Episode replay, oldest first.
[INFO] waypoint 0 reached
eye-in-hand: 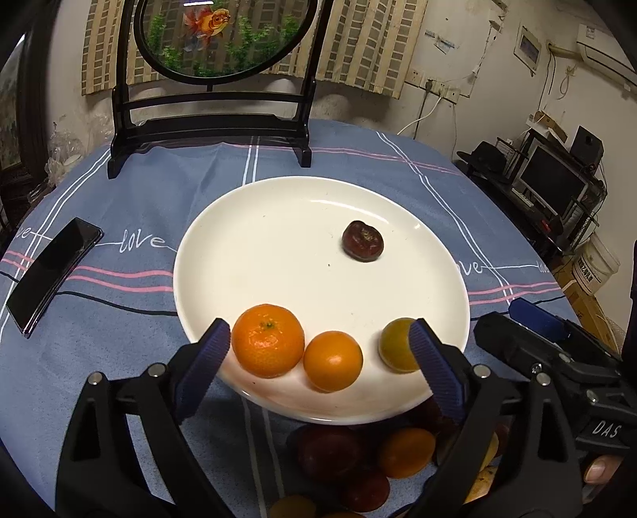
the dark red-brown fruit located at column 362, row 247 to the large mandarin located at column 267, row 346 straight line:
14 cm
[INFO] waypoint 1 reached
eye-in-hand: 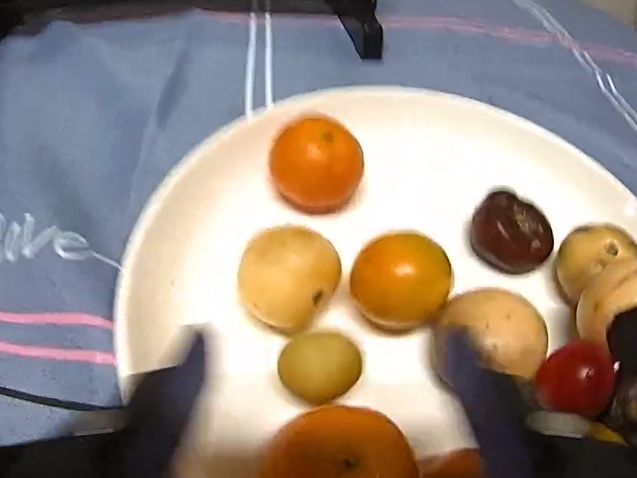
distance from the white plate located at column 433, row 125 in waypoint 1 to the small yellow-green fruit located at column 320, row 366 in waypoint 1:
16 cm
